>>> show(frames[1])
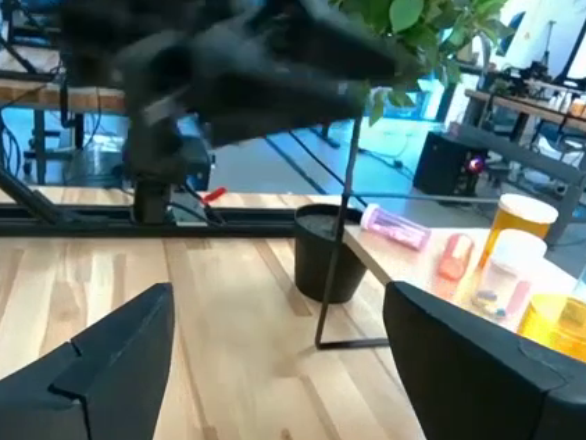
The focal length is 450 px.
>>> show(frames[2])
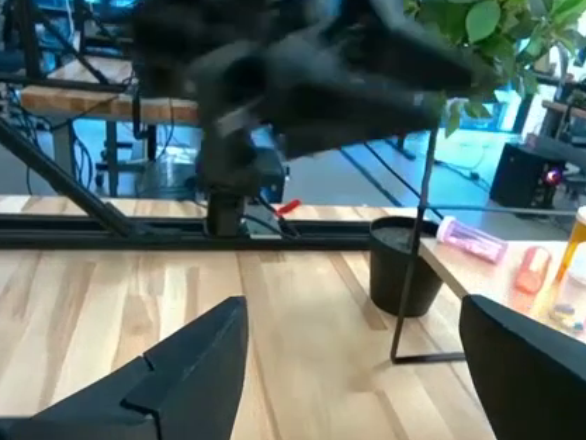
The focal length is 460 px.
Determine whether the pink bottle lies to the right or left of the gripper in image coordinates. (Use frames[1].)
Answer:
right
